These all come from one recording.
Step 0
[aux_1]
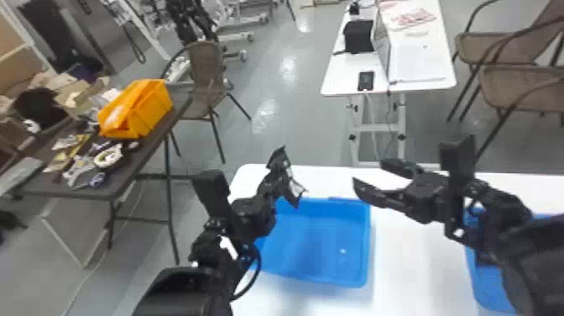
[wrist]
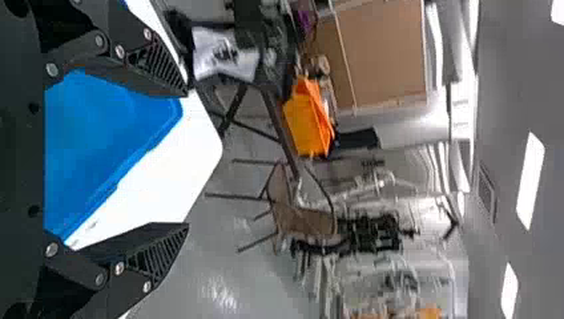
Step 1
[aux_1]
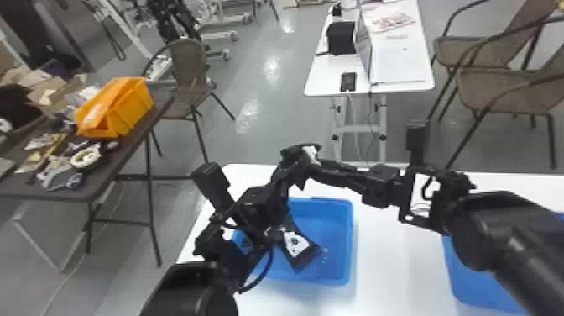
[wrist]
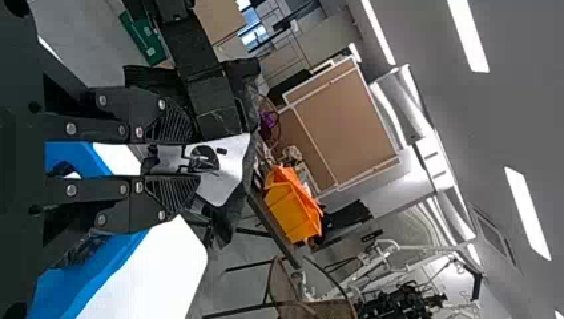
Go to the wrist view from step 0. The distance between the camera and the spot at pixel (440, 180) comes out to 4.81 m.
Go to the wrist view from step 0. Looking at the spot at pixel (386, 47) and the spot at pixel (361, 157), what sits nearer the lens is the spot at pixel (386, 47).
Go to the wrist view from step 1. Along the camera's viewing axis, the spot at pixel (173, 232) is 0.61 m out.
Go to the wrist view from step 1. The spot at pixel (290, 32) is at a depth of 5.15 m.
